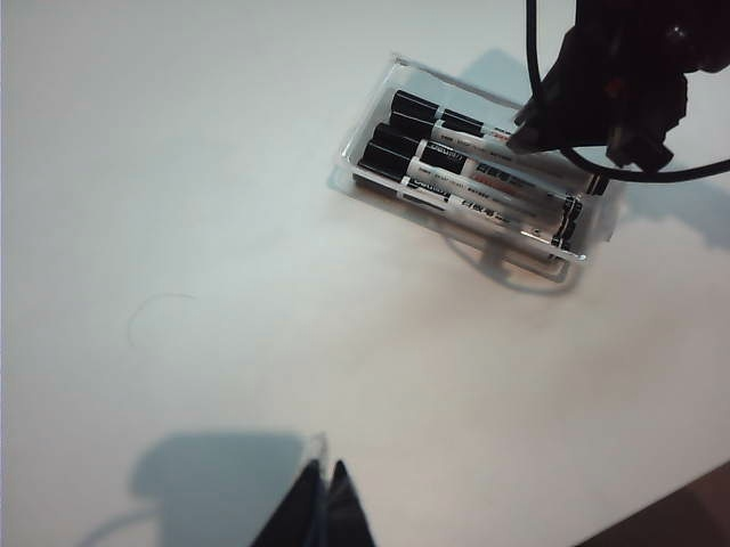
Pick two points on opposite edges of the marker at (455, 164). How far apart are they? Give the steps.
Physical size ≈ 14.1 cm
Opposite edges: (374, 133), (578, 212)
Size in pixels = √((578 - 374)² + (212 - 133)²) = 219 px
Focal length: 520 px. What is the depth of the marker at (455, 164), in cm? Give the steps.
Depth = focal length · physical size / size in pixels = 520 · 14.1 / 219 = 33.5 cm
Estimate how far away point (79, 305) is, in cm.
29.9
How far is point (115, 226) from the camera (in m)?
0.321
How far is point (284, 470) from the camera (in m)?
0.272
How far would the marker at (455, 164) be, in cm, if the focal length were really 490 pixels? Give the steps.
Depth = focal length · physical size / size in pixels = 490 · 14.1 / 219 = 31.5 cm
